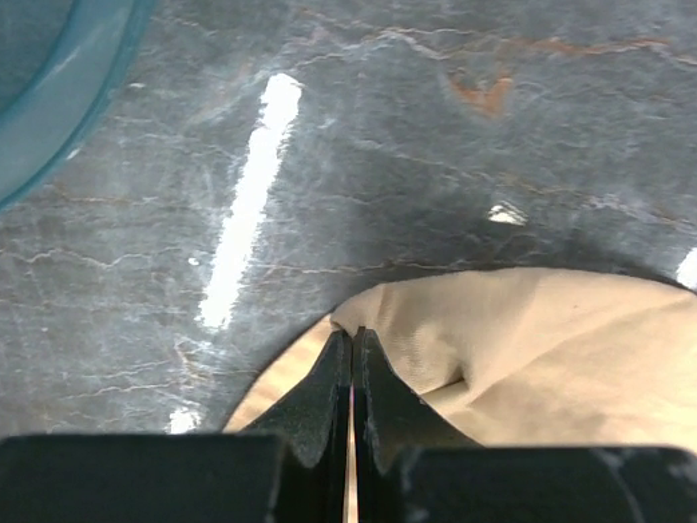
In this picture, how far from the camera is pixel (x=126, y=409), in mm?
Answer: 207 mm.
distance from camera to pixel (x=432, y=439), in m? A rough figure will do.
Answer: 0.08 m.
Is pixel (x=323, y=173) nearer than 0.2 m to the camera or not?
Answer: Yes.
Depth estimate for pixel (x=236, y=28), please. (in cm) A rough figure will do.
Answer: 15 cm.
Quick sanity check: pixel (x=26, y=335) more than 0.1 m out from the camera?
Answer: Yes.
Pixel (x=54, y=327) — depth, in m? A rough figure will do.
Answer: 0.19 m.
